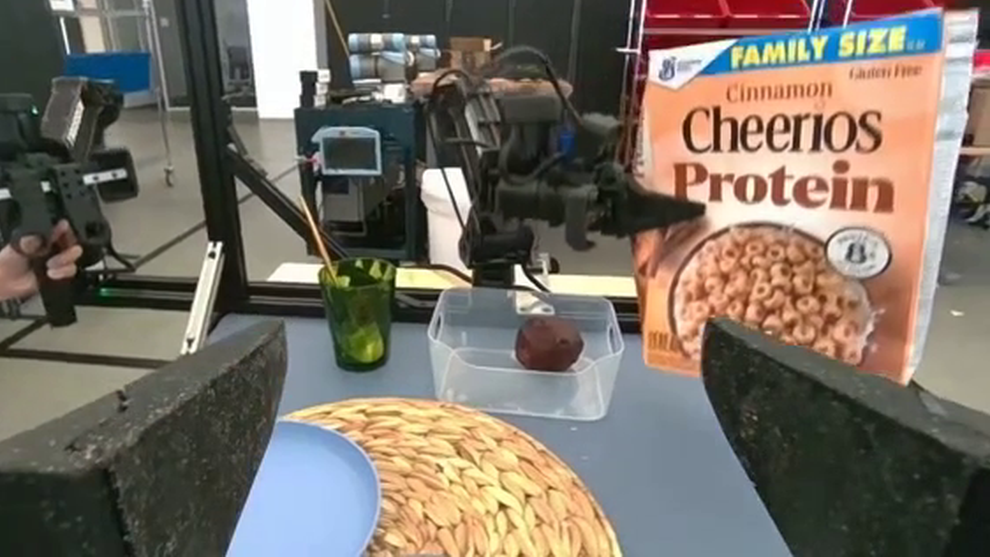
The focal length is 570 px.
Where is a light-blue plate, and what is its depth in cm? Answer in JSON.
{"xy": [310, 513], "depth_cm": 43.0}
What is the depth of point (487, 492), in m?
0.47
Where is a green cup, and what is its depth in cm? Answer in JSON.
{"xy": [356, 284], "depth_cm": 67.9}
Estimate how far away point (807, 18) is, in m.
3.68
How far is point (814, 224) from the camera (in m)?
0.45
